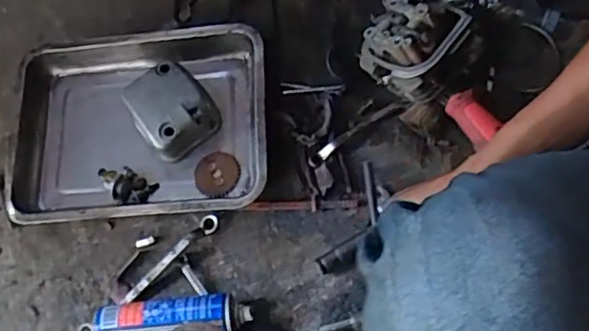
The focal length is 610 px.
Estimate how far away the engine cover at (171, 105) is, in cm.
83.3
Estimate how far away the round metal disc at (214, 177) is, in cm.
82.2
